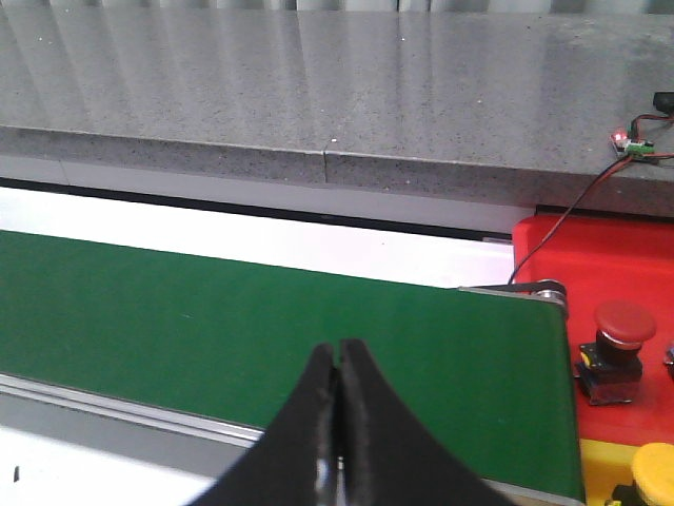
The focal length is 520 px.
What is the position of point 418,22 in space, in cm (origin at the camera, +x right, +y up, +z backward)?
(15.6, 40.2, -96.1)

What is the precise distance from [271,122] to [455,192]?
23.3cm

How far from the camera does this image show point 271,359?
352 mm

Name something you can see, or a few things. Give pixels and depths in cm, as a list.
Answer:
- red tray (600,265): 51.6 cm
- green belt (264,317): 38.6 cm

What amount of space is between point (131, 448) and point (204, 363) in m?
0.098

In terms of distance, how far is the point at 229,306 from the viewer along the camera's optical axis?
0.398 metres

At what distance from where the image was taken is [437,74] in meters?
0.720

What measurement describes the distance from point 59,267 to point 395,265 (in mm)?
313

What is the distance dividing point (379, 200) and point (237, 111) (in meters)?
0.219

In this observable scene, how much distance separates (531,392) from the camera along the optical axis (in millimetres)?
319

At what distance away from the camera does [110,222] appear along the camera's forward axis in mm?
634

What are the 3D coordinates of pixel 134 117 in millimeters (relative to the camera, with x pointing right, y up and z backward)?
(-247, 152, -645)

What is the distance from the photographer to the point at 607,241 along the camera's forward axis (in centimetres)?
51.8

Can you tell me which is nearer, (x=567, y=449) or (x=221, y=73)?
(x=567, y=449)

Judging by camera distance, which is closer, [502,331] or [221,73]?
[502,331]

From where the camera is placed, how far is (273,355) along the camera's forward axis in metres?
0.355

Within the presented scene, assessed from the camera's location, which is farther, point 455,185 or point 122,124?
point 122,124

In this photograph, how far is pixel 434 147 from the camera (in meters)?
0.538
